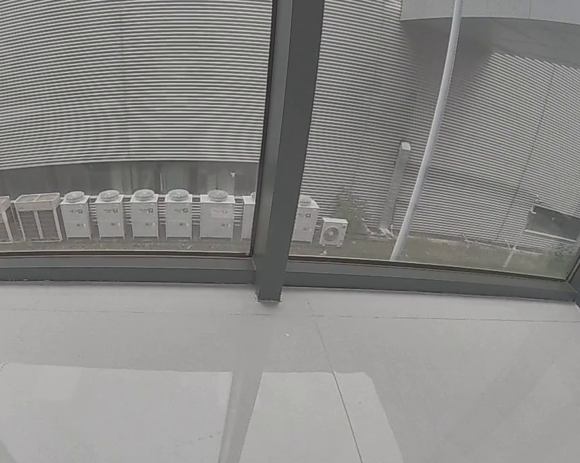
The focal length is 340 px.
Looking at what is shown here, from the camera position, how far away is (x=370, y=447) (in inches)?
15.88

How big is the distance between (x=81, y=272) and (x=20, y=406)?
0.30 m

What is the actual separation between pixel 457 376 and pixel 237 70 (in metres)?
0.62

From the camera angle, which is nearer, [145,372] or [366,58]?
[145,372]

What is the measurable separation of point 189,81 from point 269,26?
155 millimetres

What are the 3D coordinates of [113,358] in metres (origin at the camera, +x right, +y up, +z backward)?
(-0.256, -0.182, -0.437)

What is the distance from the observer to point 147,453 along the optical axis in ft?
1.06

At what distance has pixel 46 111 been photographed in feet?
1.61

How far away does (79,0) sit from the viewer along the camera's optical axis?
0.44 metres

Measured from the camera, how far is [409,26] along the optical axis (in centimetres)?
57.3

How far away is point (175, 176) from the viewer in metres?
0.60

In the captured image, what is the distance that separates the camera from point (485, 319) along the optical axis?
73.1cm

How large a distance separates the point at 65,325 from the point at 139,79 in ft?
1.40

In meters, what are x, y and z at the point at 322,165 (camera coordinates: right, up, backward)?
(0.061, 0.120, -0.651)

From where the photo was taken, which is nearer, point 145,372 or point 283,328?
point 145,372

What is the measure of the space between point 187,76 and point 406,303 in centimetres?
58.9

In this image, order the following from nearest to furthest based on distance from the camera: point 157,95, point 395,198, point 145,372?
point 145,372
point 157,95
point 395,198

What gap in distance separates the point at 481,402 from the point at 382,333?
0.21 meters

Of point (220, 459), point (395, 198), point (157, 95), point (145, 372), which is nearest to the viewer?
point (220, 459)

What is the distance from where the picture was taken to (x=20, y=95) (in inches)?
18.36

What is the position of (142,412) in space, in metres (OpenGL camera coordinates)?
(-0.182, -0.230, -0.371)

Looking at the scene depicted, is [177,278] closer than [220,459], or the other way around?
[220,459]

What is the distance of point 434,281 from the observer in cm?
76.6
